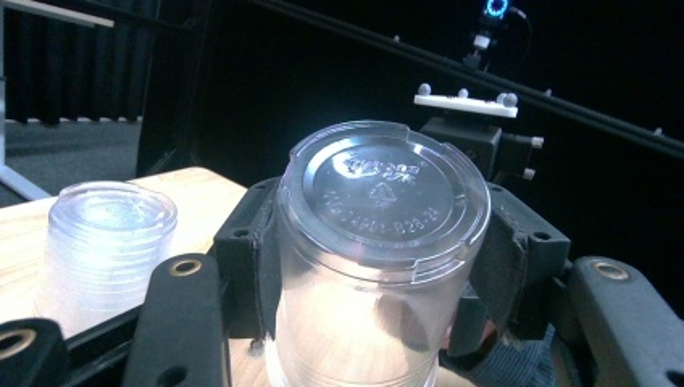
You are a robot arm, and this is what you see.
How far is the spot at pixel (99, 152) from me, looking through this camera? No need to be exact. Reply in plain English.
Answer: Maybe 1878 millimetres.
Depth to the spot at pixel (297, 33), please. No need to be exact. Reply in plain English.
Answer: The camera is 1131 millimetres from the spot at pixel (297, 33).
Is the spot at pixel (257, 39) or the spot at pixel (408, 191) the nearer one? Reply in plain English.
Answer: Closer: the spot at pixel (408, 191)
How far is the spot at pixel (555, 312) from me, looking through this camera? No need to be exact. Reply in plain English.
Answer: That's 73 millimetres.
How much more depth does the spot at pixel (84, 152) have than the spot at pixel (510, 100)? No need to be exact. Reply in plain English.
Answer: Roughly 1648 millimetres farther from the camera.
